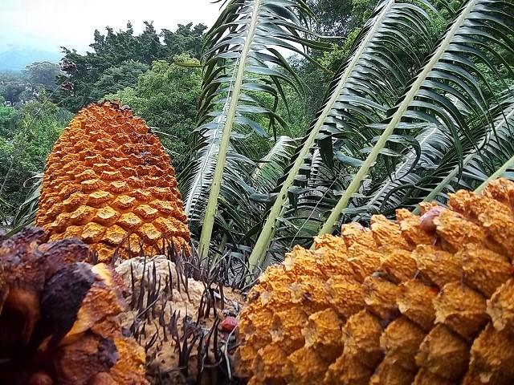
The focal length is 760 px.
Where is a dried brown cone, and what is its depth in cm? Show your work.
Position in the image: (112, 187)
Edges: (70, 123), (158, 253)
Apparent size = √((158 − 70)² + (253 − 123)²) = 157 px
True size ≈ 32.0 cm
Depth = focal length × true size / apparent size = 760 × 32.0 / 157 = 154.9 cm
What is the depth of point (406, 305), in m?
1.344
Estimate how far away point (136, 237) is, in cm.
152.7
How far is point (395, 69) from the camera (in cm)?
171.2
